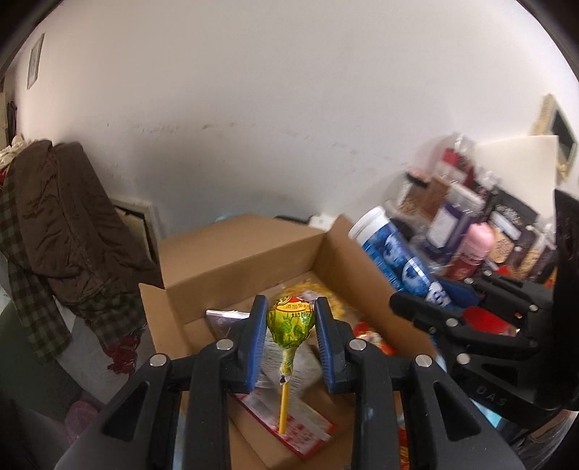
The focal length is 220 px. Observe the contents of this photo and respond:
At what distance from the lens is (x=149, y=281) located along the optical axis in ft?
2.045

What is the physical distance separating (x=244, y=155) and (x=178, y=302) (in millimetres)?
372

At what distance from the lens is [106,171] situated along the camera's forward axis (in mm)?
597

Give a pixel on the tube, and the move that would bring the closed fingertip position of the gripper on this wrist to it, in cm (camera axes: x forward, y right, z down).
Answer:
(394, 257), offset (0.3, 7.0, -2.6)

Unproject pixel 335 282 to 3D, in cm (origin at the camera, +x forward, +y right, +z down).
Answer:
(33.7, 7.3, 6.0)

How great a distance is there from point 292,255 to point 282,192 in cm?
24.8

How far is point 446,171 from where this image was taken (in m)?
0.294

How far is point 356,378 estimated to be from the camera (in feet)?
0.210

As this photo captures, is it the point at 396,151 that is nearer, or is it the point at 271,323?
the point at 271,323

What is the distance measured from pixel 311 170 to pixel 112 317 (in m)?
0.666

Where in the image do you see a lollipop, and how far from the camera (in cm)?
(290, 322), 10.5 cm

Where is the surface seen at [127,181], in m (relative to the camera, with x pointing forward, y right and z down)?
(0.602, -0.561, -0.218)

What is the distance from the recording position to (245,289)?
11.69 inches

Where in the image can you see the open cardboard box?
(239, 268)

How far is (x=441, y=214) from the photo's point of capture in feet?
0.869

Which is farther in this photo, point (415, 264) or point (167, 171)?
point (167, 171)

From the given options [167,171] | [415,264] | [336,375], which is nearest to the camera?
[336,375]

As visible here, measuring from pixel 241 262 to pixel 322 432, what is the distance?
0.227 meters

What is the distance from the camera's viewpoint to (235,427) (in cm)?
17.5

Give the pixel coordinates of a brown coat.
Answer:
(62, 224)

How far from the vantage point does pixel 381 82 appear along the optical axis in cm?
31.6
